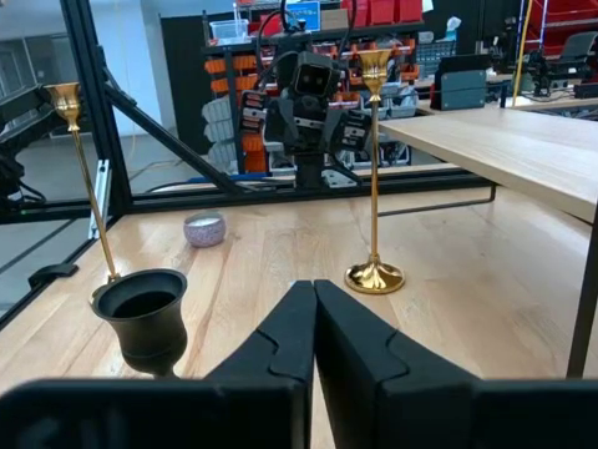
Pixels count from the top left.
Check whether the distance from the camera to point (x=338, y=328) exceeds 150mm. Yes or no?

no

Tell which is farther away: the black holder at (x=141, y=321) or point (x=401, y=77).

Point (x=401, y=77), by depth.

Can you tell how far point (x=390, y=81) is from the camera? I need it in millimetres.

I'd say 2197mm.

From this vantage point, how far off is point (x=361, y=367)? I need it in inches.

Its depth is about 2.6in.

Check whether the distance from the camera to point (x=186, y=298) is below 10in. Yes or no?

no

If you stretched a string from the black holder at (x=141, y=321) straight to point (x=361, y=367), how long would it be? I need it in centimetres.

About 8.5cm.

